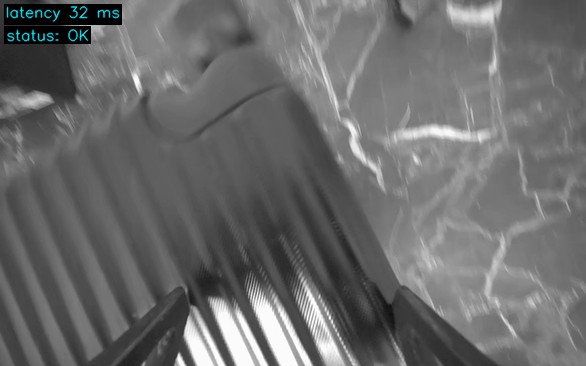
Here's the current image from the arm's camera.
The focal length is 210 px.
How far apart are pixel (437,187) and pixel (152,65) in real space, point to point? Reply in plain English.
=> It's about 19.1 inches.
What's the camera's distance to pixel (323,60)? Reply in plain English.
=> I'd estimate 12.1 inches.
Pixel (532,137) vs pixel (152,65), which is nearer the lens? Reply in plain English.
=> That's pixel (532,137).
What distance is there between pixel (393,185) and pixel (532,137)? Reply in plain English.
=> Best guess: 7.2 inches.
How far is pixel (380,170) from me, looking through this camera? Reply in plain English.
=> I'd estimate 11.8 inches.
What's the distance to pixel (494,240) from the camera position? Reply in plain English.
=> About 11.1 inches from the camera.
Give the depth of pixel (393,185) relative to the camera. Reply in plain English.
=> 11.7 inches.
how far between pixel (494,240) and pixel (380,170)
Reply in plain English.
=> They're about 6.9 inches apart.
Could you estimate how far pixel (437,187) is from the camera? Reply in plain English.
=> Close to 11.4 inches.
